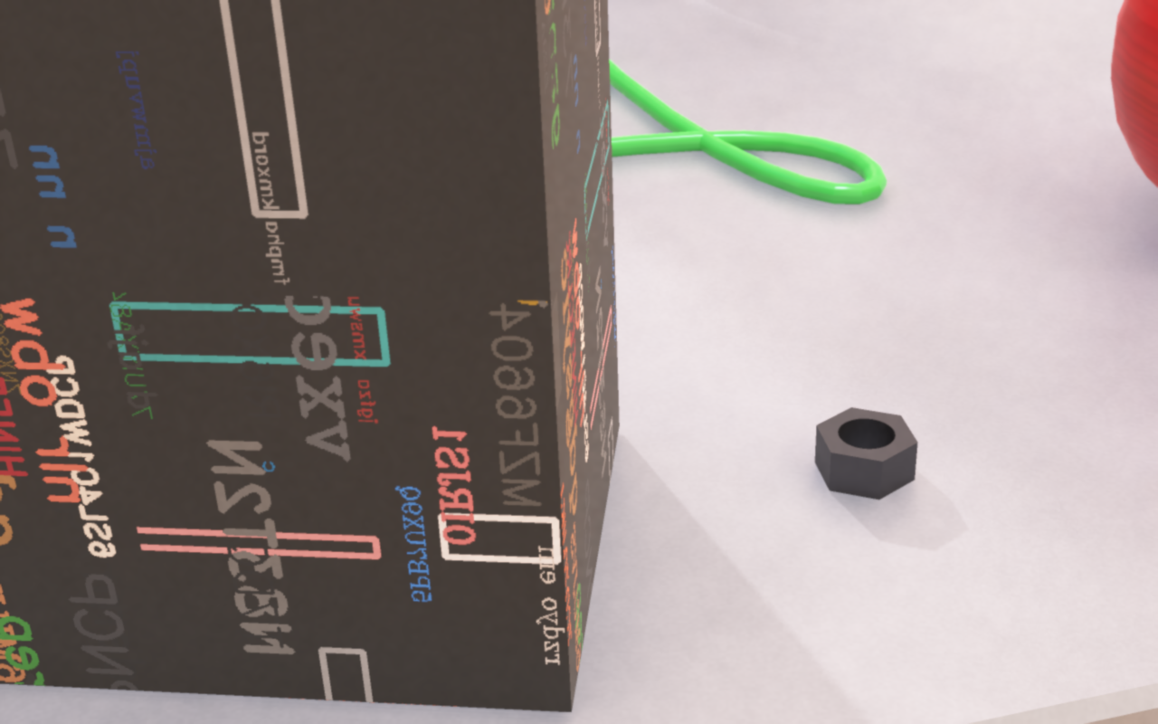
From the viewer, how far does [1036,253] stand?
0.292 m

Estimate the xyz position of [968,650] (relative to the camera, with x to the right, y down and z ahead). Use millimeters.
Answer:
(49, 36, 198)

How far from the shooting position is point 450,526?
178mm

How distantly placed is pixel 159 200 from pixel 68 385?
27 millimetres

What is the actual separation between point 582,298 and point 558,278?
0.88 inches

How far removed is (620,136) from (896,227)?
7.3 cm

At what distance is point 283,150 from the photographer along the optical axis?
0.157m

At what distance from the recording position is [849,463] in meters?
0.225

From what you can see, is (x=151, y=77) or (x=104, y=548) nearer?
(x=151, y=77)

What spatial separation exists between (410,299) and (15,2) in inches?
1.87

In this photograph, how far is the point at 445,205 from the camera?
0.158 m

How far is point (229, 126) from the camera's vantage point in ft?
0.513

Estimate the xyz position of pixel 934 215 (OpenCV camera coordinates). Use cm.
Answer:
(6.9, -2.8, 30.8)

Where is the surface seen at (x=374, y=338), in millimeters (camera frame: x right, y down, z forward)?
(-21, -2, 167)

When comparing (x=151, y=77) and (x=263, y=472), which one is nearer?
(x=151, y=77)

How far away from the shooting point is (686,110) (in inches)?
14.20

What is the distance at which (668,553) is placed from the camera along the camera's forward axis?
21.8 cm

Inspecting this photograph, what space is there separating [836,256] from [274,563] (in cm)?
14.5

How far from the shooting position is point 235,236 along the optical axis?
163 mm

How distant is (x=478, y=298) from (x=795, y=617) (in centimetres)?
6.9
